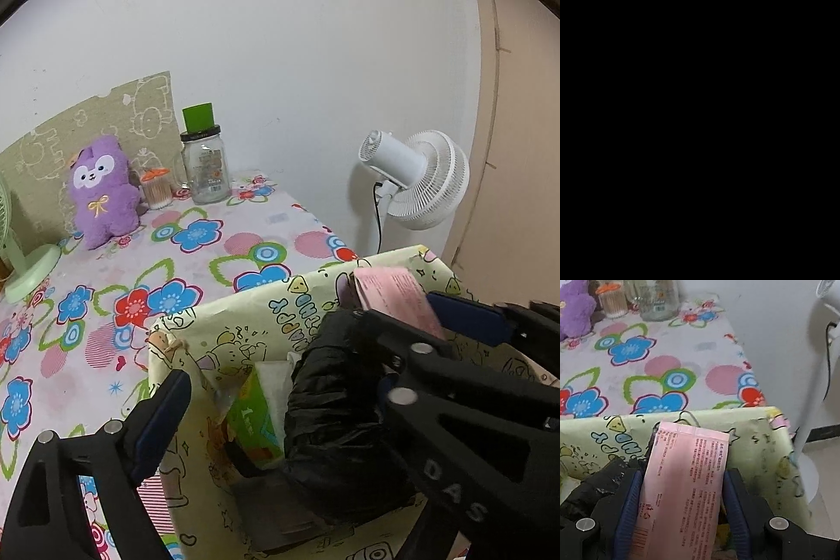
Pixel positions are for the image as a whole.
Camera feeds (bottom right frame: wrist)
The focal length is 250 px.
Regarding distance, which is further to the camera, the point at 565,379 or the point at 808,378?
the point at 808,378

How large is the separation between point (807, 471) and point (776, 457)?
94.1 cm

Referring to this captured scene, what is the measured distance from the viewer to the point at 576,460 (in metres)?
0.175

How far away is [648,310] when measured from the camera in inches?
17.65

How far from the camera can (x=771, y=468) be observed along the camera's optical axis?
144 mm

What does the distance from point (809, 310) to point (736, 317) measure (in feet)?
0.711

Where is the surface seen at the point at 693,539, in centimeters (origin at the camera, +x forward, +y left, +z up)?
(10.3, 0.2, -5.2)

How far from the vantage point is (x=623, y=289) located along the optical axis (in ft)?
1.593

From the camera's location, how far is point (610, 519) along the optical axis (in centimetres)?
8.0

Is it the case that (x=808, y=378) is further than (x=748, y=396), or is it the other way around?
(x=808, y=378)

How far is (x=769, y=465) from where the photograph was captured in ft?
0.484

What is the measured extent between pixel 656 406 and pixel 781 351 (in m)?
0.548

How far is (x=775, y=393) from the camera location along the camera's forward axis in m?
0.842

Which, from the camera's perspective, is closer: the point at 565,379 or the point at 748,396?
the point at 748,396

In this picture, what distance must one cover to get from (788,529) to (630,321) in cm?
50.7

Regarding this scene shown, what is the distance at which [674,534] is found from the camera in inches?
4.07

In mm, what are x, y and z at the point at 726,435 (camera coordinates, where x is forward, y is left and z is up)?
(136, -14, -9)
